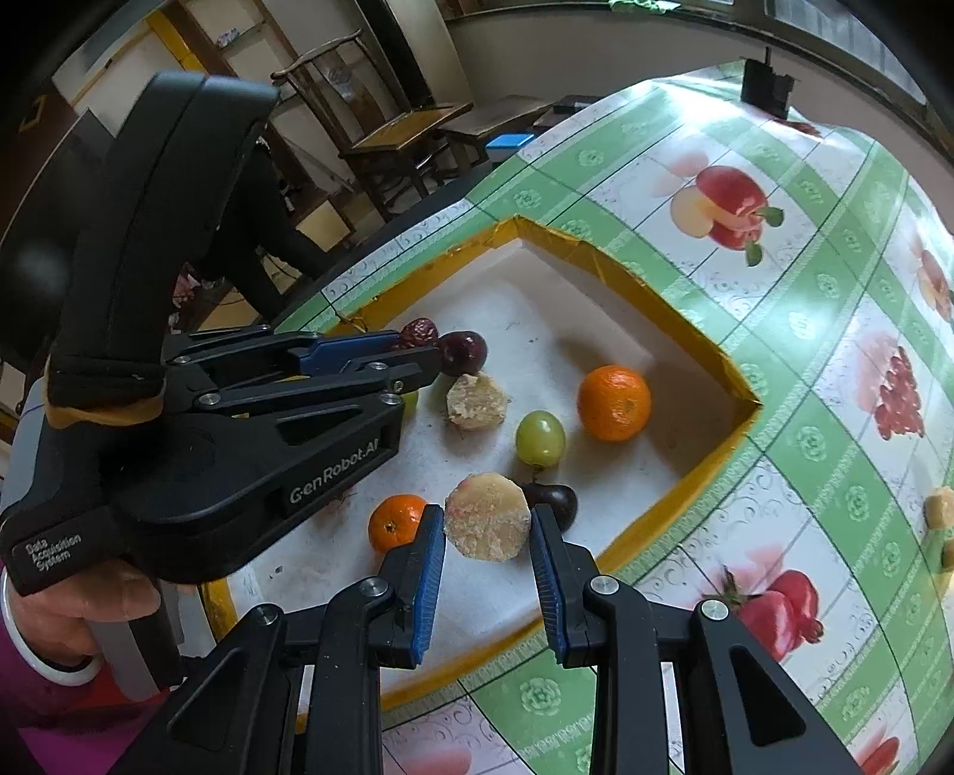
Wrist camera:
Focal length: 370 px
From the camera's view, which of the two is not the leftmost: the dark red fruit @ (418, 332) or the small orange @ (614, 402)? the small orange
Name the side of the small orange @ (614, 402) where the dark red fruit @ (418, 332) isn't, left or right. right
